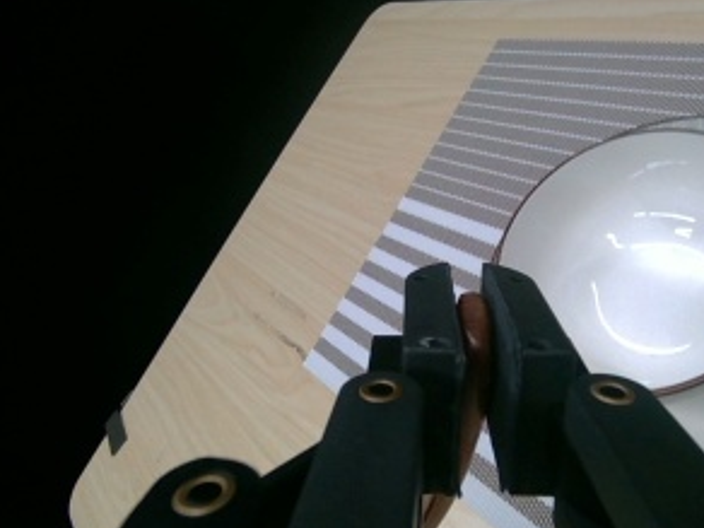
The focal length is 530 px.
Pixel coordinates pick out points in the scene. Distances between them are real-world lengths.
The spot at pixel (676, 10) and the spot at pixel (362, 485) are 376 mm apart.
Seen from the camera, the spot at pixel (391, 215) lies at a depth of 405 mm.
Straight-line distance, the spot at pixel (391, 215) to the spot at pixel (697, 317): 231 mm.
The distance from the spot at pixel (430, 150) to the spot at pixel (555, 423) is 355 mm.
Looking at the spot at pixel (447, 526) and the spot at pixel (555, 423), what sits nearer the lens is the spot at pixel (555, 423).
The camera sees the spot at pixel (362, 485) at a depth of 54 mm.
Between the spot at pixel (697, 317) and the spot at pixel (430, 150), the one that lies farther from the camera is the spot at pixel (430, 150).
